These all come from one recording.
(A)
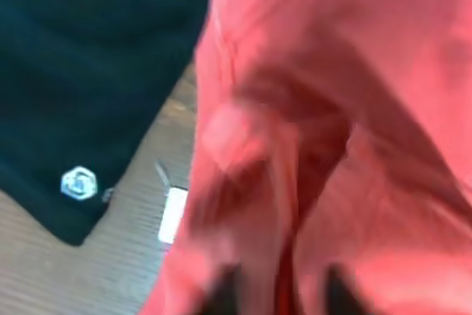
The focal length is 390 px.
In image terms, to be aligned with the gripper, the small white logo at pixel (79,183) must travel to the right.
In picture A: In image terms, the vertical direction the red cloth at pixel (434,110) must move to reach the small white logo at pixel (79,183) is down.
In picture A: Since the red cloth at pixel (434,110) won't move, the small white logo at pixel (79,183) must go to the right in the image to meet it.
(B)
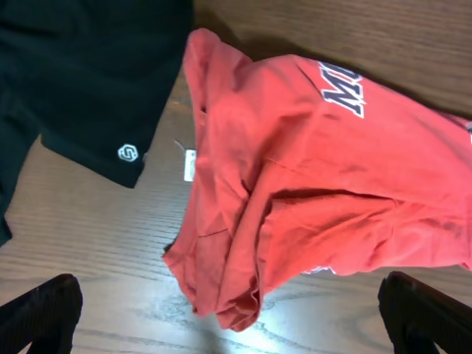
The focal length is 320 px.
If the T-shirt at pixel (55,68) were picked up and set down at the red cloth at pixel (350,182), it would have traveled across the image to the right.
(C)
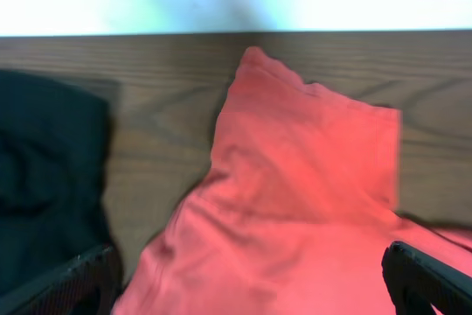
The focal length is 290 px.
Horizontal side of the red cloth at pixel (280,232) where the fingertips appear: left
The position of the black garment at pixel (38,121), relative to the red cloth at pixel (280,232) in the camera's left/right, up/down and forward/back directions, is 9.5 in to the left, 4.4 in up and 0.4 in back.
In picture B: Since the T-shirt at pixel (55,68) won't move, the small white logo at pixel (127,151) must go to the left in the image to meet it.
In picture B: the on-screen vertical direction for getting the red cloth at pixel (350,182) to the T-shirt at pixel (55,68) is up
